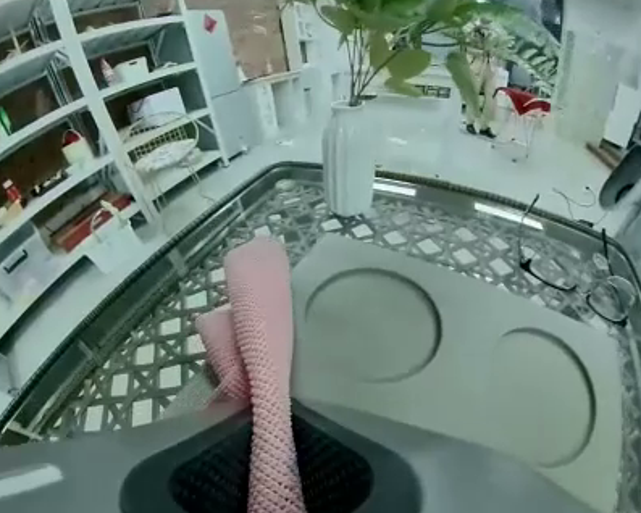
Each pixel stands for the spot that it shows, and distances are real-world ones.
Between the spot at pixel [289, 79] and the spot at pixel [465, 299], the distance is 3.9 m.
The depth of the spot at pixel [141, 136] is 1.5 m.
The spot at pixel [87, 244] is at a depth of 1.2 m.
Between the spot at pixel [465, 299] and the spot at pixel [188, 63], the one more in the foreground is the spot at pixel [465, 299].
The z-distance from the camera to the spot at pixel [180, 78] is 1.8 m.
